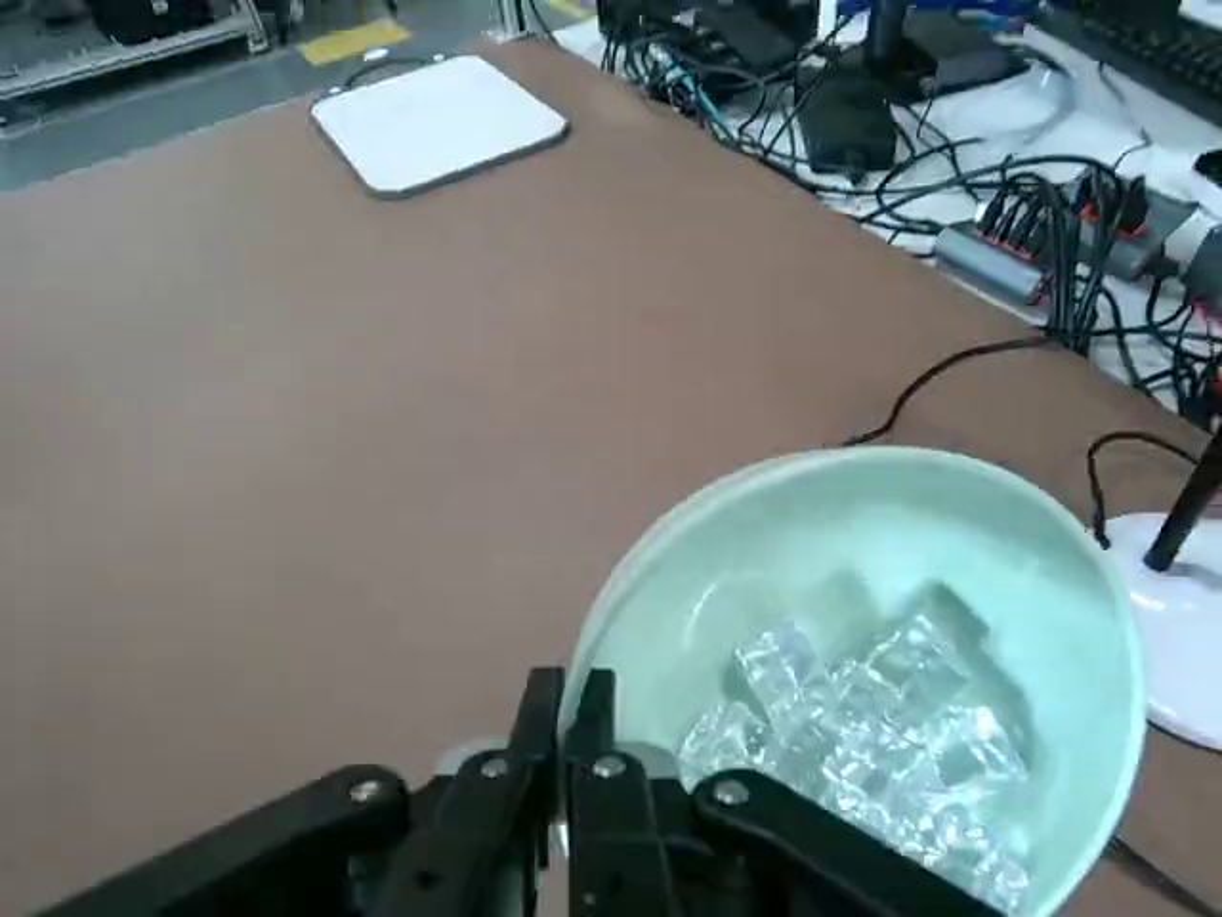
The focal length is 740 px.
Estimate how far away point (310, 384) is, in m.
0.594
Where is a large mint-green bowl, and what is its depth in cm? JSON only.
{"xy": [825, 539], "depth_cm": 17.5}
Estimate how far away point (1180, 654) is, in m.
0.374
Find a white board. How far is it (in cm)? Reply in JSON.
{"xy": [430, 125], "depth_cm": 88.0}
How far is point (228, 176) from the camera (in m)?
0.857
